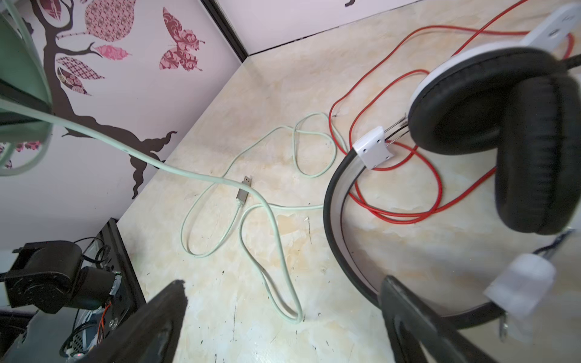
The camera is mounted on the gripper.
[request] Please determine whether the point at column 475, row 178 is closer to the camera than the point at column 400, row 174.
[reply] yes
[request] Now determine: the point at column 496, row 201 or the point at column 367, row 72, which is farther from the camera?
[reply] the point at column 367, row 72
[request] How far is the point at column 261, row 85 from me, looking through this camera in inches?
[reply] 23.2in
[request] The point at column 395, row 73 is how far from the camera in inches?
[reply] 13.2in
